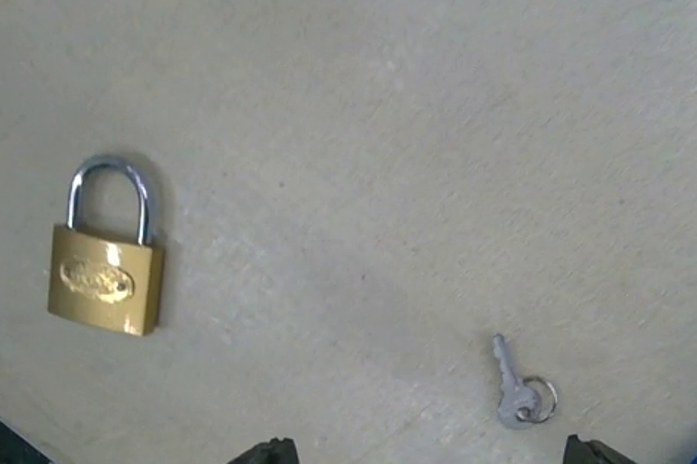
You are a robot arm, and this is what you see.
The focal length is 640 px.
Someone meant to say 'the left one' of the small silver key at [520, 398] and the brass padlock, as the camera sees them, but said 'the right one' by mistake. Which did they intend, the brass padlock or the small silver key at [520, 398]? Answer: The brass padlock
Sweeping your eyes across the image from right to left, which do you reach first, the brass padlock or the small silver key at [520, 398]? Answer: The small silver key
If the gripper ignored the item closer to the image's top edge, which of the small silver key at [520, 398] or the brass padlock would it pick? Answer: The small silver key
